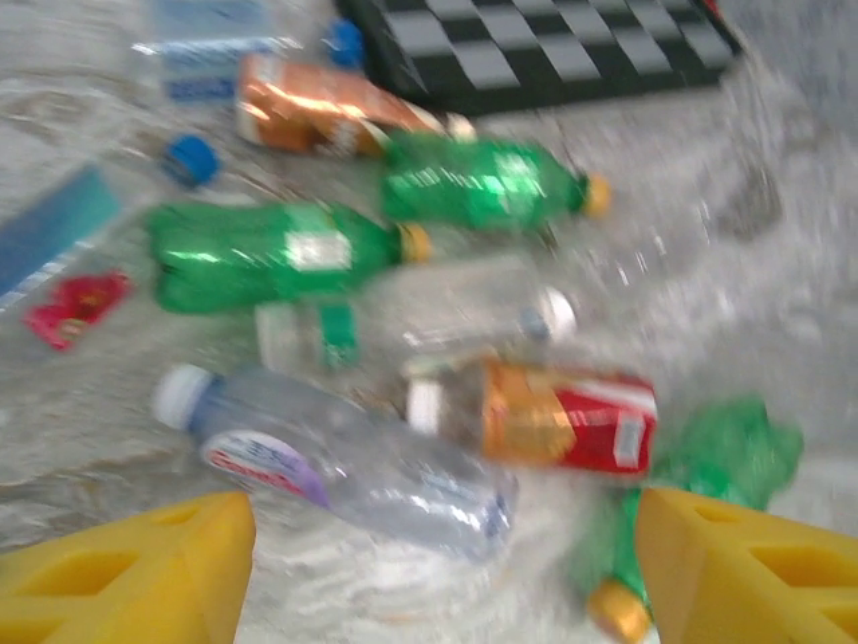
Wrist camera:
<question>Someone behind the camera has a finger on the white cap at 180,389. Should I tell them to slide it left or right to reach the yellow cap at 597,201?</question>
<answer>right</answer>
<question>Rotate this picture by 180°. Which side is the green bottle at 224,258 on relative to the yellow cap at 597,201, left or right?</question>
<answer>right</answer>
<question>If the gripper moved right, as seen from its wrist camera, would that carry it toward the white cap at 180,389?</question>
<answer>no</answer>
